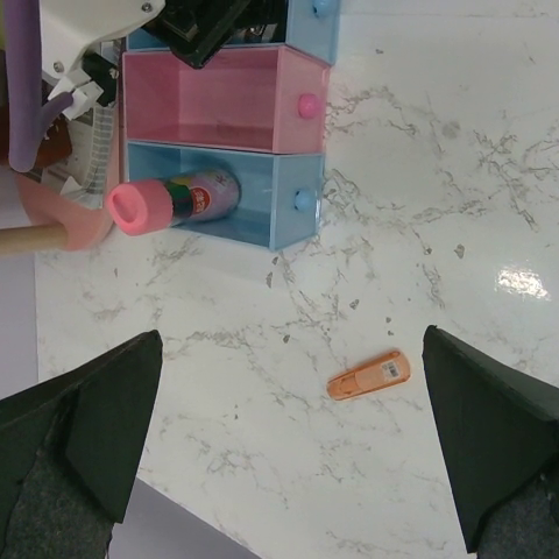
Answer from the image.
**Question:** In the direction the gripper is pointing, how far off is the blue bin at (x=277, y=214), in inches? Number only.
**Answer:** 7.2

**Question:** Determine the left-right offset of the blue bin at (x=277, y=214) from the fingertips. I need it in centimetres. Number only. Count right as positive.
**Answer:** -1.2

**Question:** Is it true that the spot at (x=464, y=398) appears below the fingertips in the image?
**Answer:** yes

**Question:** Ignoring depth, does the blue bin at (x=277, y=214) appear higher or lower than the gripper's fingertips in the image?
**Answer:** higher

